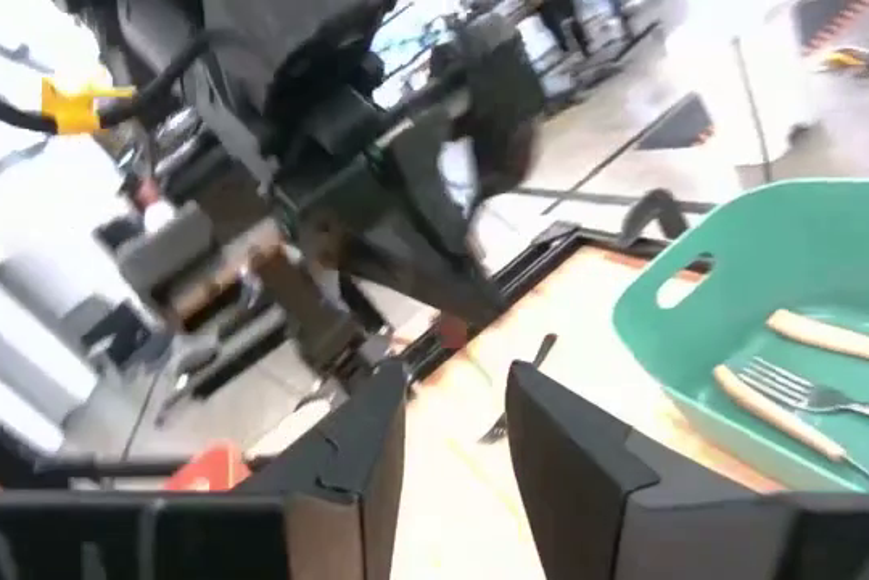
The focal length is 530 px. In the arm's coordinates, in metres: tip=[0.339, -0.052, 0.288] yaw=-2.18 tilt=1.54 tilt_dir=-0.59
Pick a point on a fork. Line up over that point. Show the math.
Fork: pixel (807, 395)
Spot straight below the gripper: below the picture
Offset right in the picture ≈ 0.141 m
Offset up in the picture ≈ 0.224 m
Picture right, in the arm's axes = (cos(yaw), sin(yaw)) = (cos(-2.18), sin(-2.18)) = (-0.572, -0.820)
Picture up, in the arm's axes = (-sin(yaw), cos(yaw)) = (0.820, -0.572)
Move = offset right × picture right + offset up × picture up = 0.141 × (-0.572, -0.820) + 0.224 × (0.820, -0.572) = (0.103, -0.244) m
Target = tip + move = (0.339, -0.052) + (0.103, -0.244) = (0.442, -0.296) m
Distance to move = √(0.103² + (-0.244)²) = 0.265 m
Lined up to begin with (within 0.02 m)? 0.265 ≥ 0.02, so no
